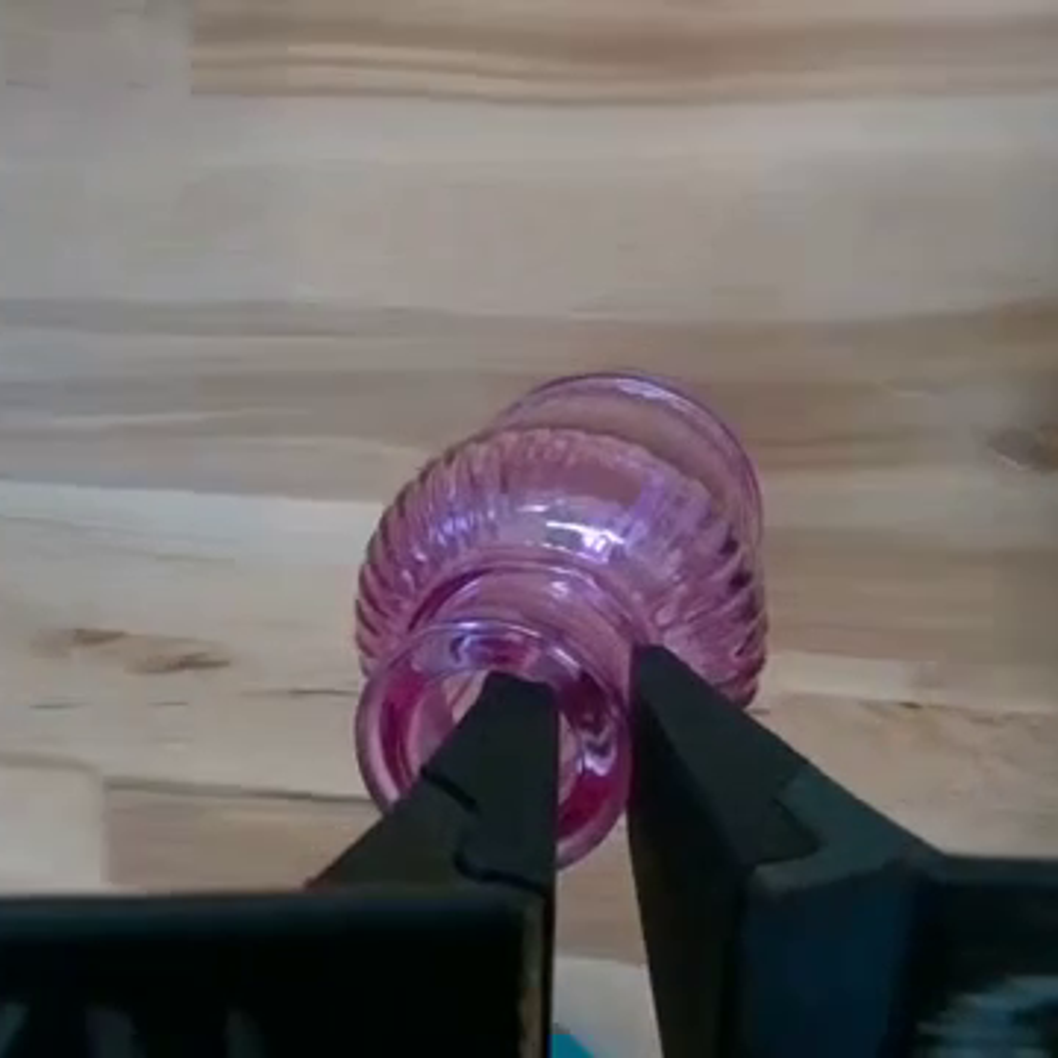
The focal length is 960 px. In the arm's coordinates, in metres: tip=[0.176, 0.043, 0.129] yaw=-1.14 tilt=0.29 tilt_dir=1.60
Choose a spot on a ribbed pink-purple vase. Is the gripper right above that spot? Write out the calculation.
Ribbed pink-purple vase: at (565, 542)
Spot straight below the gripper: (586, 692)
Offset right in the picture ≈ -0.004 m
Offset up in the picture ≈ 0.015 m
Picture right, in the arm's axes = (cos(yaw), sin(yaw)) = (cos(-1.14), sin(-1.14)) = (0.418, -0.909)
Picture up, in the arm's axes = (-sin(yaw), cos(yaw)) = (0.909, 0.418)
Move = offset right × picture right + offset up × picture up = -0.004 × (0.418, -0.909) + 0.015 × (0.909, 0.418) = (0.012, 0.010) m
Target = tip + move = (0.176, 0.043) + (0.012, 0.010) = (0.188, 0.053) m
Length of the move = √(0.012² + 0.010²) = 0.016 m
Lined up (within 0.02 m)? 0.016 < 0.02, so yes
